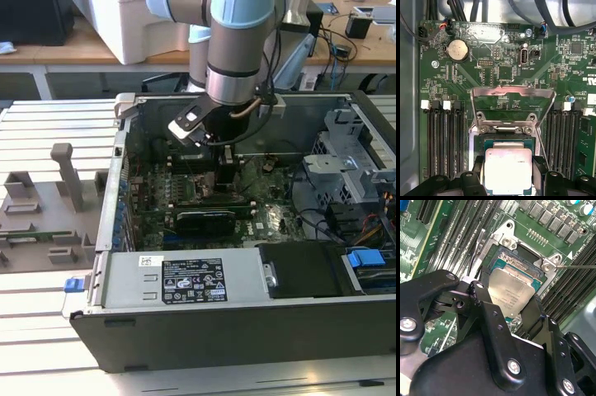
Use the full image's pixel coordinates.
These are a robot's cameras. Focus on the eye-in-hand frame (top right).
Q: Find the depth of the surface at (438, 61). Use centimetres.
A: It's roughly 16.8 centimetres from the lens.
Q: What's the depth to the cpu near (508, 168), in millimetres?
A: It's roughly 145 millimetres from the lens.
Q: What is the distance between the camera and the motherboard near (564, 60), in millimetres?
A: 172 millimetres from the camera.
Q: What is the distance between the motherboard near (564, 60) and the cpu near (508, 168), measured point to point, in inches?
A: Looks like 4.8 inches.
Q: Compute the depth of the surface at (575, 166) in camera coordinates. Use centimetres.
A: The camera is 17.2 centimetres from the surface at (575, 166).
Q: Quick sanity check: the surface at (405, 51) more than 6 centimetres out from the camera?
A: Yes.
